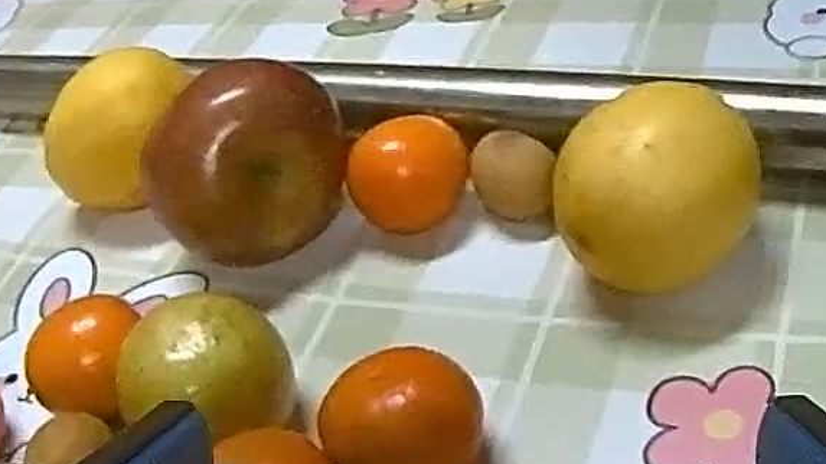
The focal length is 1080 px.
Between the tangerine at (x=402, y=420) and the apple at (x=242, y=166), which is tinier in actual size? The tangerine.
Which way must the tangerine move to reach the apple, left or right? Left.
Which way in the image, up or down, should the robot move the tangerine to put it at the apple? Up.
